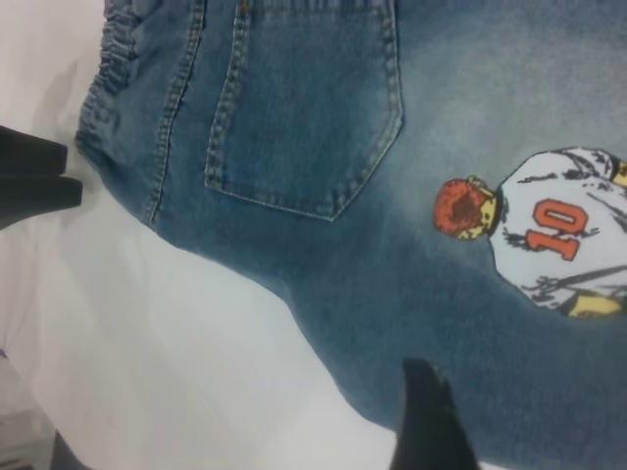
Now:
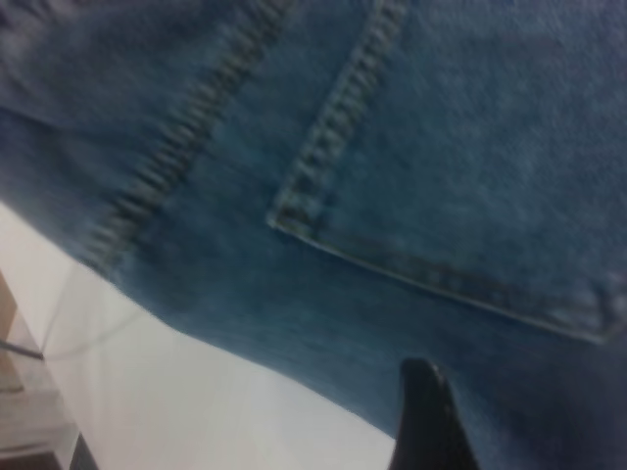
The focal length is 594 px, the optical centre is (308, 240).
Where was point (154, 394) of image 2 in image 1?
[82, 362]
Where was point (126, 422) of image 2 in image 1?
[67, 386]
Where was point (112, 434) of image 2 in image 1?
[58, 397]
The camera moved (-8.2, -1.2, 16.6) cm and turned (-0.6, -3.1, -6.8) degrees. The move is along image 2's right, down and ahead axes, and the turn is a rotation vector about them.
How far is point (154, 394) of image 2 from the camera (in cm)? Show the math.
Same point in image 1: (82, 362)
Lens distortion: small
With the camera's turn undone = (82, 362) rotated by (0.6, 3.1, 6.8) degrees = (106, 328)
Shift in y = 328 - 394 = -66 px
Pixels from centre = 328 - 240 = 88 px
Depth = (focal length · move down - pixels from centre · move ahead) / shift = (594 · (-1.2) - 88 · 16.6) / (-66) = (-712.8 - 1460.8) / (-66) = -2173.6 / (-66) = 32.9 cm
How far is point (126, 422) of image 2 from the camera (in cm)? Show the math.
Same point in image 1: (67, 386)
Lens distortion: small
With the camera's turn undone = (67, 386) rotated by (0.6, 3.1, 6.8) degrees = (89, 350)
Shift in y = 350 - 422 = -72 px
Pixels from centre = 350 - 240 = 110 px
Depth = (focal length · move down - pixels from centre · move ahead) / shift = (594 · (-1.2) - 110 · 16.6) / (-72) = (-712.8 - 1826) / (-72) = -2538.8 / (-72) = 35.3 cm
